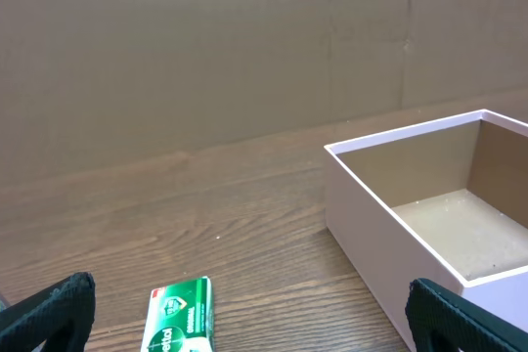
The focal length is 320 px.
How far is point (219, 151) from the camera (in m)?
0.587
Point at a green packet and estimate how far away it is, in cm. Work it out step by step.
Location: (180, 316)
Opposite edges: (148, 314), (212, 314)
Size in pixels = 212 - 148 = 64 px
Physical size ~ 5.4 cm
Distance = focal length * physical size / size in pixels = 320 * 5.4 / 64 = 27.0 cm
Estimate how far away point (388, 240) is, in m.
0.225
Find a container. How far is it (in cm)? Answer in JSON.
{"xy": [445, 186], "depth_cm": 36.6}
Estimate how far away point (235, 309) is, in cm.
28.7
